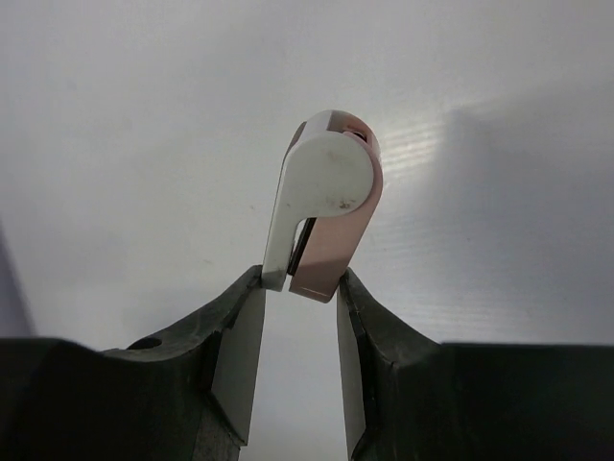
At what distance from the camera does the surface at (347, 176) appear?
Roughly 11.1cm

How far apart are the surface at (236, 85) and the surface at (347, 176) in real space, point to point?
Roughly 18.3cm

Can you tell how far the surface at (378, 17) is from the camera?
Roughly 20.5cm

